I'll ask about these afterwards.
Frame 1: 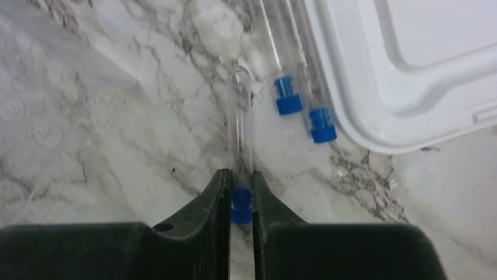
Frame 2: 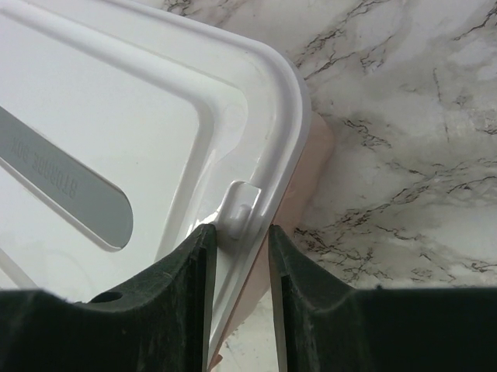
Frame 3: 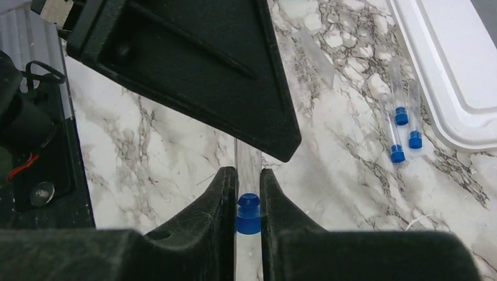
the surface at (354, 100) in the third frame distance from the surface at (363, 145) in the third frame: 5.9 centimetres
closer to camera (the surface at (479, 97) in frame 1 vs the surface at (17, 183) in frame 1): The surface at (479, 97) in frame 1
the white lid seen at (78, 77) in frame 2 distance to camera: 18.9 centimetres
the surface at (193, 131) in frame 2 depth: 15.2 centimetres
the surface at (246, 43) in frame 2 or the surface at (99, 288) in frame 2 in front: The surface at (246, 43) in frame 2
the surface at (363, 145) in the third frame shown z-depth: 34.2 centimetres
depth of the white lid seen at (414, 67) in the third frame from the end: 13.0 centimetres
